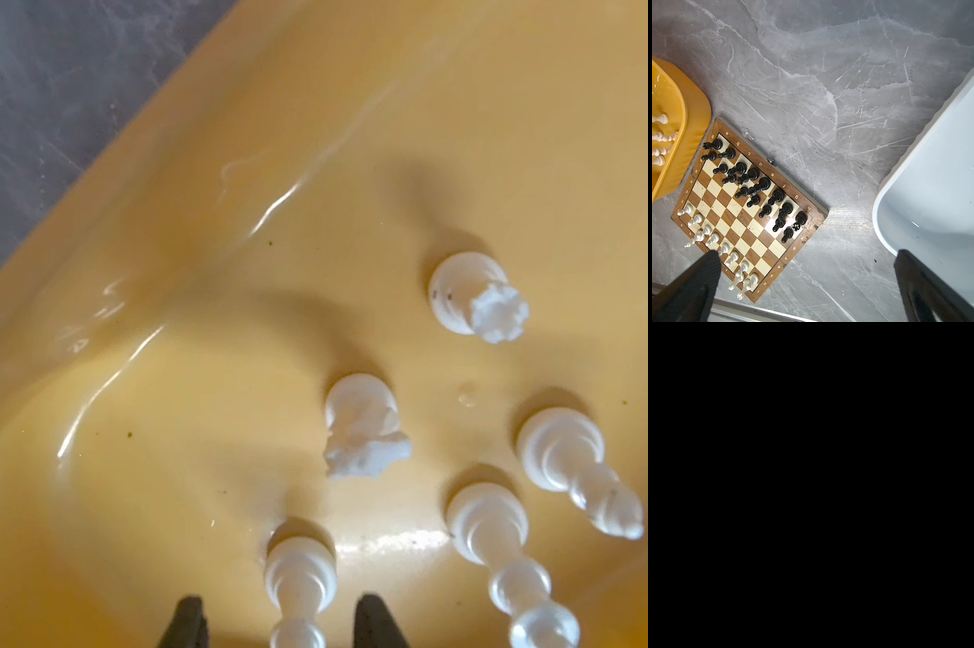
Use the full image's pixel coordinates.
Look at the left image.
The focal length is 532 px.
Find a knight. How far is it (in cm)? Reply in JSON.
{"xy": [363, 435], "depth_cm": 11.7}
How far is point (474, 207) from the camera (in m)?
0.125
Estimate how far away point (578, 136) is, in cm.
12.0
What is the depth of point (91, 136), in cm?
13.1
